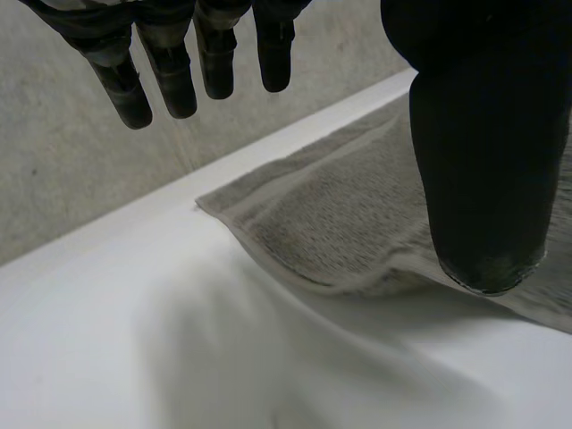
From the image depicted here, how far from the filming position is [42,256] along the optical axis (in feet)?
1.500

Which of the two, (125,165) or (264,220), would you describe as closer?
(264,220)

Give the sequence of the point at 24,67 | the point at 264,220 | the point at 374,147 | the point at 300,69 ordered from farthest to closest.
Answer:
the point at 300,69 → the point at 24,67 → the point at 374,147 → the point at 264,220

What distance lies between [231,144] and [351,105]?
0.250 m

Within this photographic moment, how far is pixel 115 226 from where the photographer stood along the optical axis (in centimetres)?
46.0

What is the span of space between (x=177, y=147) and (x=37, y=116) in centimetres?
19.8

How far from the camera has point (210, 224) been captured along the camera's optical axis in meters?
0.332

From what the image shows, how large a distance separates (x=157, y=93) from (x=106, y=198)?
0.188 m

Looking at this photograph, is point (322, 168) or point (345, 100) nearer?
point (322, 168)

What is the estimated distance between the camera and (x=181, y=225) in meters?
0.359

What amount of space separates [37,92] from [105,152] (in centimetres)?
11.4

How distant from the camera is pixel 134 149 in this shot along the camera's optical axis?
56.3 cm

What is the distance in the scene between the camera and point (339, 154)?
1.209 ft

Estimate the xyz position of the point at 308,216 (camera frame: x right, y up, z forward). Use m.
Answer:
(0.017, 0.001, 0.273)

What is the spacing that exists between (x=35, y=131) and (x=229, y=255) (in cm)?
40.7

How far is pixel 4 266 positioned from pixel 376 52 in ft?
2.663

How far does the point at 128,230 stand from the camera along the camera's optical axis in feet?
1.368

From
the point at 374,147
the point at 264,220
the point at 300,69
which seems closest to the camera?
the point at 264,220

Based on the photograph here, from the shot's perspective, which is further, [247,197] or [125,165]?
[125,165]

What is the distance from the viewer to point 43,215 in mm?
513

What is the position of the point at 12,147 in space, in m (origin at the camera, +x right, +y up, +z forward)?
(-0.379, 0.097, 0.479)

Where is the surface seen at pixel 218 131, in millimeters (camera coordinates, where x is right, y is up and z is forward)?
(-123, 155, 633)

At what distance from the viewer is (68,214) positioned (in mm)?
529
